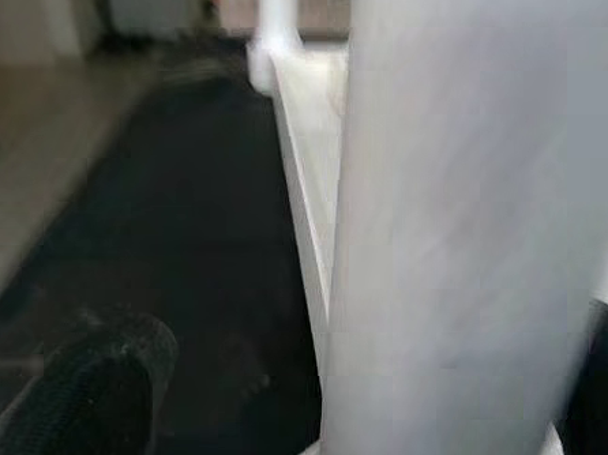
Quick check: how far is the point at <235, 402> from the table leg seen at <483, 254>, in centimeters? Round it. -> Around 17 centimeters.
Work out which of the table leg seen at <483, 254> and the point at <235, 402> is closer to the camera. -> The closer one is the table leg seen at <483, 254>.
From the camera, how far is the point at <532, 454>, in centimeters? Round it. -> The camera is 8 centimeters from the point at <532, 454>.
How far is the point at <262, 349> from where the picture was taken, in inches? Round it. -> Around 10 inches.
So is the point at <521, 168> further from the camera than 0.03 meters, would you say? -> yep
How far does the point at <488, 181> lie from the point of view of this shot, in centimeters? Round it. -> I'd estimate 6 centimeters.
